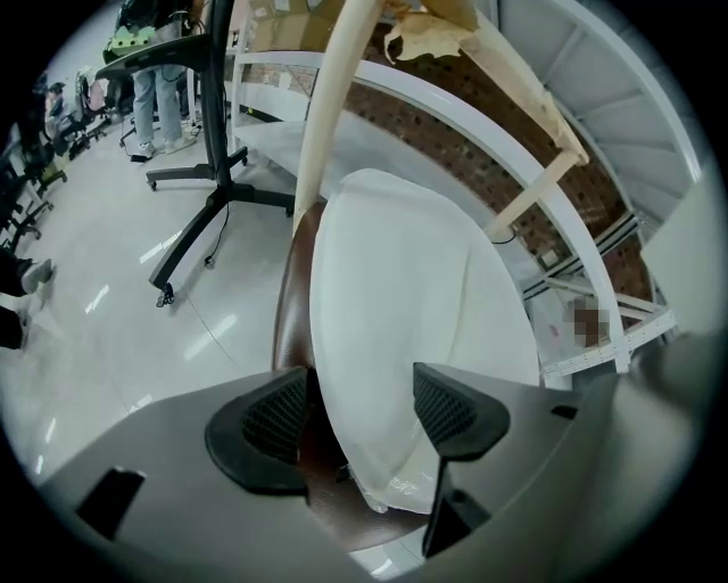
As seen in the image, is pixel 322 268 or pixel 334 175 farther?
pixel 334 175

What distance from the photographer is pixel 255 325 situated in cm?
44.2

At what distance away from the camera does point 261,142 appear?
0.627m

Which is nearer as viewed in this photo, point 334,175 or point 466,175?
point 334,175

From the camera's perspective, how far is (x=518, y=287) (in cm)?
81.0

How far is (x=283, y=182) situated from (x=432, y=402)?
1011 mm

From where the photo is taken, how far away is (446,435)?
2.27 inches

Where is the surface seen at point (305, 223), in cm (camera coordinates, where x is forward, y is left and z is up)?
(16.4, 5.8, 6.5)

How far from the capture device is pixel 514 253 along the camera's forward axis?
807 millimetres

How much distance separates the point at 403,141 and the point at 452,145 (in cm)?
28.0

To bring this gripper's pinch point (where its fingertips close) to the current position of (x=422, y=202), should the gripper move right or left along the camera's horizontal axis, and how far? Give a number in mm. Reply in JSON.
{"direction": "right", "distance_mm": 75}

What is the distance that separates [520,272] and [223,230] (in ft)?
5.037

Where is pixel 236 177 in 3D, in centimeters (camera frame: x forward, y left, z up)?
(68.8, 66.4, 58.0)

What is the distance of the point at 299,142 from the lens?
2.317 ft

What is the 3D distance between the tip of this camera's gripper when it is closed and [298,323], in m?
0.059

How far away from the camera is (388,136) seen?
811 mm

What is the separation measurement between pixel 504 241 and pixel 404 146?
80.0 cm

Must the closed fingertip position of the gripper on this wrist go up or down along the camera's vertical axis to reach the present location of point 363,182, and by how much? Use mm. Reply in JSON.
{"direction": "up", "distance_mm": 186}

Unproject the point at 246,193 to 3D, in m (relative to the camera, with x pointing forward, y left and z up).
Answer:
(0.525, 0.436, 0.354)

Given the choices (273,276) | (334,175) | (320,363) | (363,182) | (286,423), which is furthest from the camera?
(334,175)

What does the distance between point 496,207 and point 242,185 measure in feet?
4.019

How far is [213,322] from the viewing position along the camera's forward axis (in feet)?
1.309

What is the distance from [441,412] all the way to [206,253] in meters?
0.730

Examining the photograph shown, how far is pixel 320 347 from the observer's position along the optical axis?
0.104m

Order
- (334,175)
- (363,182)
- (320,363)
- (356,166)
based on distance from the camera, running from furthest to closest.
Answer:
(356,166)
(334,175)
(363,182)
(320,363)

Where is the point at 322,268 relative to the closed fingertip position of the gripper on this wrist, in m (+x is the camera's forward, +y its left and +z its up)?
(0.017, 0.038, 0.068)

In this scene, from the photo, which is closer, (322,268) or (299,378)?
(299,378)
